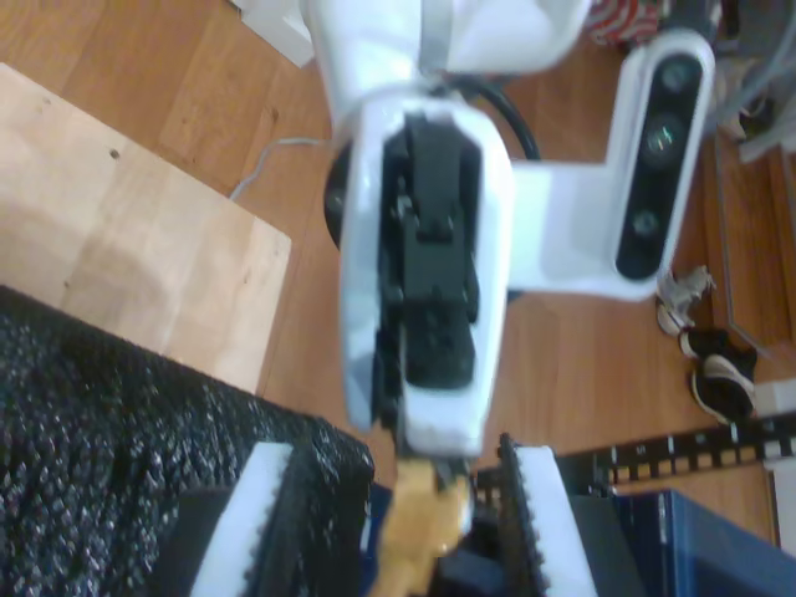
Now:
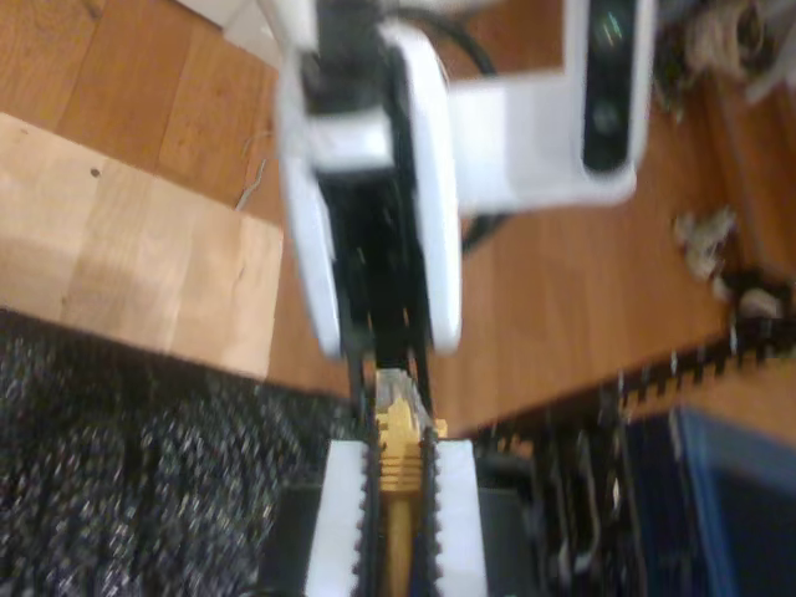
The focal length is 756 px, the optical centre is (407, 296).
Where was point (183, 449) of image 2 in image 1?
[171, 463]
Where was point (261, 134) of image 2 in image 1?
[266, 125]
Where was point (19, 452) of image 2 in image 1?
[8, 447]
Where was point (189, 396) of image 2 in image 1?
[184, 406]
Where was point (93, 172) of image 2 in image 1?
[113, 153]
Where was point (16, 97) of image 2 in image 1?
[25, 49]
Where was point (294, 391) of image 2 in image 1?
[284, 411]
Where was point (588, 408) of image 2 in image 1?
[584, 475]
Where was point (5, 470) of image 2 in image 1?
out of view
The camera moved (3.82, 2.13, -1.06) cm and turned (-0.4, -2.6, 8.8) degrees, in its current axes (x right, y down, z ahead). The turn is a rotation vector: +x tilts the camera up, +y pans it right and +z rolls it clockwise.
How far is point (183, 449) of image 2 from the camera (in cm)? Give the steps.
Same point in image 1: (171, 463)
Lens distortion: small
With the camera's turn undone = (171, 463) rotated by (0.4, 2.6, -8.8) degrees = (236, 487)
Parallax in x = 236 - 183 = 53 px
Pixels from centre = 236 - 407 = -171 px
Depth = (focal length * move right - pixels from centre * move ahead) / parallax = (756 * 3.82 - (-171) * (-1.06)) / 53 = (2887.92 - 181.26) / 53 = 2706.66 / 53 = 51.1 cm
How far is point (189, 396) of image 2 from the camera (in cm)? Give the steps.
Same point in image 1: (184, 406)
Lens distortion: small
With the camera's turn undone = (184, 406) rotated by (0.4, 2.6, -8.8) degrees = (240, 429)
Parallax in x = 240 - 189 = 51 px
Pixels from centre = 240 - 407 = -167 px
Depth = (focal length * move right - pixels from centre * move ahead) / parallax = (756 * 3.82 - (-167) * (-1.06)) / 51 = (2887.92 - 177.02) / 51 = 2710.9 / 51 = 53.2 cm
